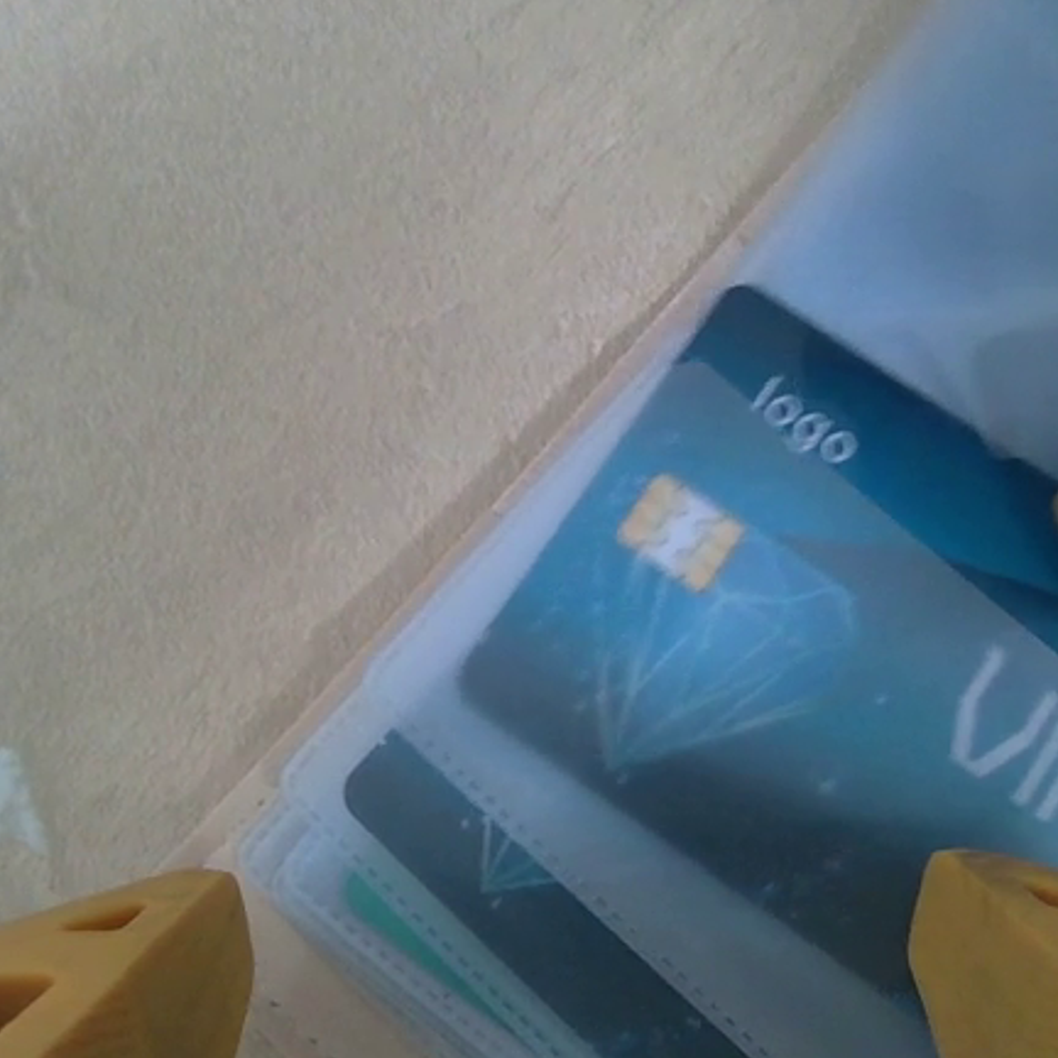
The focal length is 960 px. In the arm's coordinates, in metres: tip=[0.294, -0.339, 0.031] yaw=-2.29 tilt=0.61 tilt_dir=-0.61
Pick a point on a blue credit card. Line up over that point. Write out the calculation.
Blue credit card: pixel (848, 682)
Where the gripper would land: (585, 874)
Gap right in the image ≈ 0.030 m
Gap up in the image ≈ 0.022 m
Image right, in the arm's axes = (cos(yaw), sin(yaw)) = (cos(-2.29), sin(-2.29)) = (-0.659, -0.752)
Image up, in the arm's axes = (-sin(yaw), cos(yaw)) = (0.752, -0.659)
Move = gap right × image right + gap up × image up = 0.030 × (-0.659, -0.752) + 0.022 × (0.752, -0.659) = (-0.003, -0.037) m
Target = tip + move = (0.294, -0.339) + (-0.003, -0.037) = (0.291, -0.376) m
Length of the move = √((-0.003)² + (-0.037)²) = 0.037 m
Lined up before the move (within 0.02 m)? 0.037 ≥ 0.02, so no
